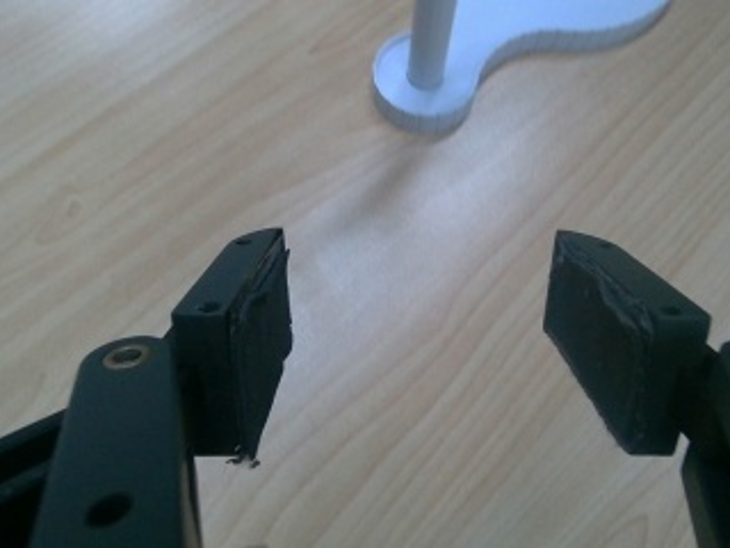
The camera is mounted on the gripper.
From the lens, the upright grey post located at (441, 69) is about 26.1 cm away.
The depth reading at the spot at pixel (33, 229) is 25.7 cm.
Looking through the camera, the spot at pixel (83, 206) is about 26.1 cm away.
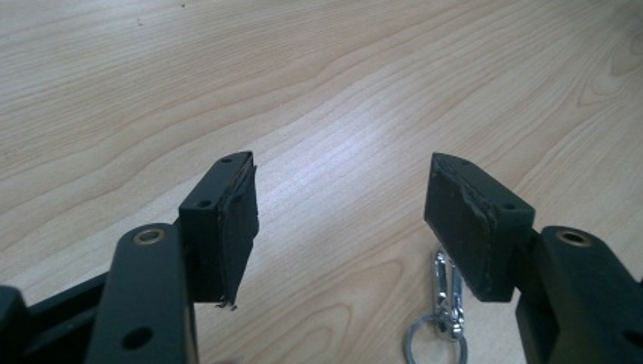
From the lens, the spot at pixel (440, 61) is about 25.5 cm away.
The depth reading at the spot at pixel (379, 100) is 22.1 cm.
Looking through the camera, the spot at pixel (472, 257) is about 8.5 cm away.
